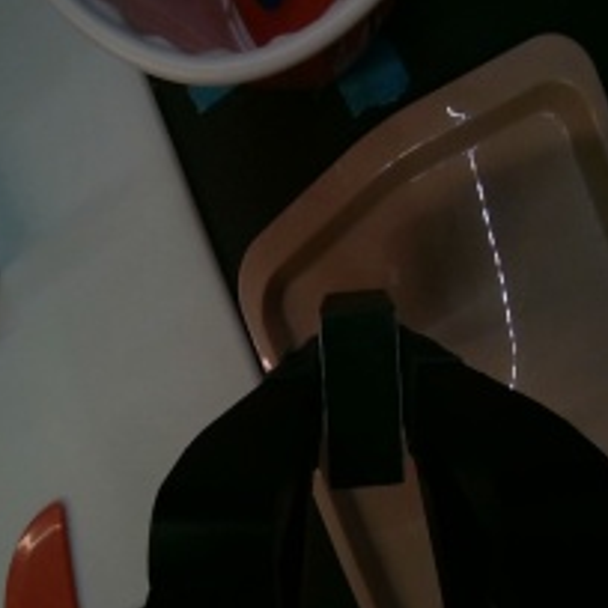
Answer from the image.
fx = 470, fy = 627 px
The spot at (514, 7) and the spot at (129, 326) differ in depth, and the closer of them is the spot at (514, 7).
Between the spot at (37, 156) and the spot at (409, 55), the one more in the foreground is the spot at (409, 55).
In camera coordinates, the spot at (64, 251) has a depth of 8.2 in.
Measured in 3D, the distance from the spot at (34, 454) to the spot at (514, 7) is 9.8 in.
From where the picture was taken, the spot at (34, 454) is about 8.7 in away.
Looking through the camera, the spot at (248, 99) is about 7.4 in away.
